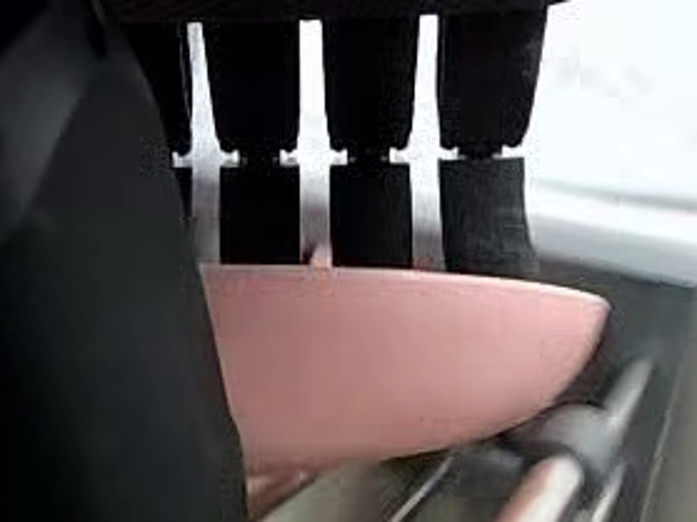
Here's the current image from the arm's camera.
How far into the scene is the surface at (440, 6), counting from the camera in centimetres? Digits only. Answer: 8.9
what is distance between the surface at (153, 123) and the surface at (695, 18)
(in centimetres) Digits only. Answer: 35.1
I'd like the distance from the camera to the surface at (690, 193). (in centimetres) Digits only. Answer: 36.2
How far from the camera would you say the surface at (221, 285) is in centimetres? Digits only. Answer: 8.5
